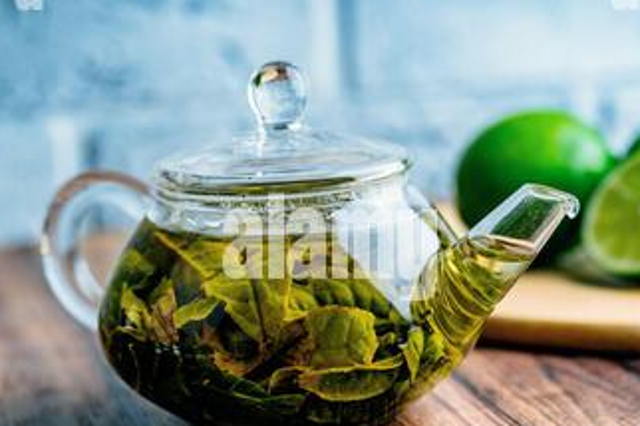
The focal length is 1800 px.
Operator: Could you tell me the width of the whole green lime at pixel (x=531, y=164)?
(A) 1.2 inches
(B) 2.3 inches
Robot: (B)
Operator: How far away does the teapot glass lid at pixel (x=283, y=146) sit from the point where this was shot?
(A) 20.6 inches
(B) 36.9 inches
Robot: (A)
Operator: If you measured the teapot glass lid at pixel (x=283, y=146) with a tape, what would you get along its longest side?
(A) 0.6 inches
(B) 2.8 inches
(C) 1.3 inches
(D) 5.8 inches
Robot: (B)
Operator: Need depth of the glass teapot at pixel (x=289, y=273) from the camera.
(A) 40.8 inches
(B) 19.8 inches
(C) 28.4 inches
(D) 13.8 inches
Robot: (B)
